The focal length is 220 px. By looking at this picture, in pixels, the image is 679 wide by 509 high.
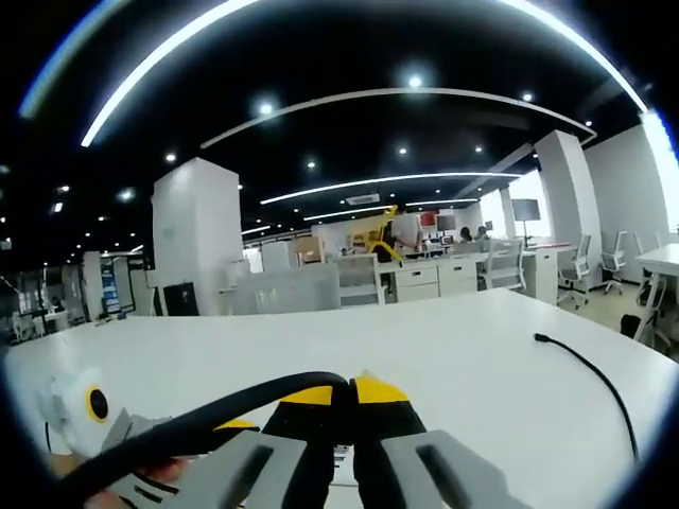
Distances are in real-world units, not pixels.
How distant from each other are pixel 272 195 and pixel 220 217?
242.0cm

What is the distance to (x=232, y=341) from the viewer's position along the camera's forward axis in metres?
0.520

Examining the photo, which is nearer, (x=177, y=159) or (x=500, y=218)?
(x=177, y=159)

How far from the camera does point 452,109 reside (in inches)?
90.17

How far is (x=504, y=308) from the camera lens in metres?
0.469

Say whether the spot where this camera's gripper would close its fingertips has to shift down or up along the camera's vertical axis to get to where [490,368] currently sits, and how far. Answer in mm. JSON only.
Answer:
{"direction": "down", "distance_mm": 86}

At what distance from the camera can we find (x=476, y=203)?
17.033 ft

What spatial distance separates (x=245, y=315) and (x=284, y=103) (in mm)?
2537

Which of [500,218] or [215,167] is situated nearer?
[215,167]

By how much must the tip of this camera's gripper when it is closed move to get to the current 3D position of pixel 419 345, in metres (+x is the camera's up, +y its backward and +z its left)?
(-0.086, -0.259, -0.133)

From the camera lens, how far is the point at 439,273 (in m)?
1.949

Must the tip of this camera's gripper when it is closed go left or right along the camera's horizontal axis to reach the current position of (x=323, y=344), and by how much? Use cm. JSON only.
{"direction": "left", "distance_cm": 5.3}

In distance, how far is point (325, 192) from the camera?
16.117 ft

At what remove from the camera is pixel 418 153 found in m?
3.758

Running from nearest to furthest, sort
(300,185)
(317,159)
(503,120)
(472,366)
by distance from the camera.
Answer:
(472,366), (503,120), (317,159), (300,185)

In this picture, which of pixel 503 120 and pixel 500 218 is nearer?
pixel 503 120

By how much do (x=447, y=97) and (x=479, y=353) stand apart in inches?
124.05

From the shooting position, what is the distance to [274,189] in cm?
469.5

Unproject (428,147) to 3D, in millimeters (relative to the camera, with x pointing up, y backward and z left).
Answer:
(2293, -3537, -1608)

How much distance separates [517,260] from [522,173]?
14.677 ft

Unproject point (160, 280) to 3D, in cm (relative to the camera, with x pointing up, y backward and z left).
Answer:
(-14.7, -238.8, 254.8)

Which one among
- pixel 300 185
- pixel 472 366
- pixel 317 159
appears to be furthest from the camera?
pixel 300 185

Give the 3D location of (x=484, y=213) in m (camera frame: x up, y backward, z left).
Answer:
(1.554, -5.149, -3.909)

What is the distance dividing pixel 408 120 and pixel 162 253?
4011 millimetres

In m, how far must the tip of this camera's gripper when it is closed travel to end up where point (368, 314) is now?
0.535

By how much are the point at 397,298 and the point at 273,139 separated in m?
2.865

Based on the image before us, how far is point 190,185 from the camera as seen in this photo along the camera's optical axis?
7.286 ft
